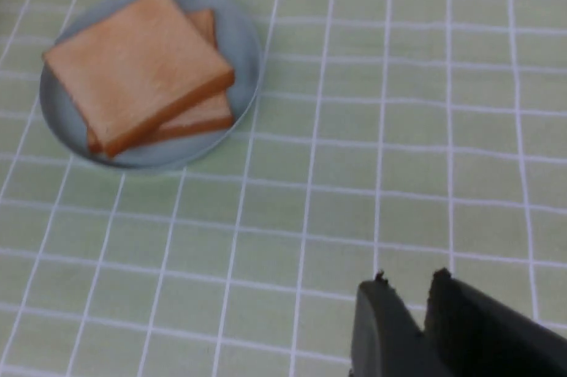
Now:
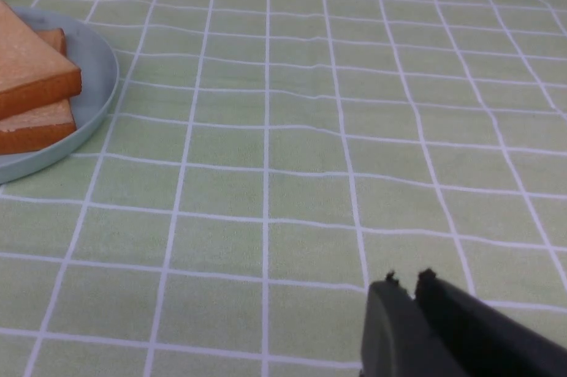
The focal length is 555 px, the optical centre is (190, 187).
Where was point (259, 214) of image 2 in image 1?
[373, 187]
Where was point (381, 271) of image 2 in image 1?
[462, 236]
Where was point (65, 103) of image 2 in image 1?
[222, 94]
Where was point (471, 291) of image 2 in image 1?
[529, 254]
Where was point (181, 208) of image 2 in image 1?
[313, 182]
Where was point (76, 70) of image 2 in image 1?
[231, 69]
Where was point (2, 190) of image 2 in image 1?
[186, 168]
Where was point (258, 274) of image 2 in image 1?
[370, 238]
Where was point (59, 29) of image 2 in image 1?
[209, 10]
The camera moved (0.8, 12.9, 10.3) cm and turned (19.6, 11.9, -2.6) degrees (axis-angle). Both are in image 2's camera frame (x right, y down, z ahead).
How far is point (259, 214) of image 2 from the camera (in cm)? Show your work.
In image 1: (373, 187)
Lens distortion: small
Without the rotation = (373, 187) rotated by (-19.6, -11.9, 2.6) degrees = (253, 387)
Parallax in y = 387 - 214 = 173 px
Pixels from centre = 387 - 187 = 200 px
Depth = (focal length * move down - pixels from centre * move ahead) / parallax = (555 * 12.9 - 200 * 10.3) / 173 = (7159.5 - 2060) / 173 = 5099.5 / 173 = 29.5 cm
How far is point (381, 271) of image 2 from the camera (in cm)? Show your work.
In image 1: (462, 236)
Lens distortion: small
Without the rotation = (462, 236) rotated by (-19.6, -11.9, 2.6) degrees = (341, 440)
Parallax in y = 440 - 271 = 169 px
Pixels from centre = 440 - 187 = 253 px
Depth = (focal length * move down - pixels from centre * move ahead) / parallax = (555 * 12.9 - 253 * 10.3) / 169 = (7159.5 - 2605.9) / 169 = 4553.6 / 169 = 26.9 cm
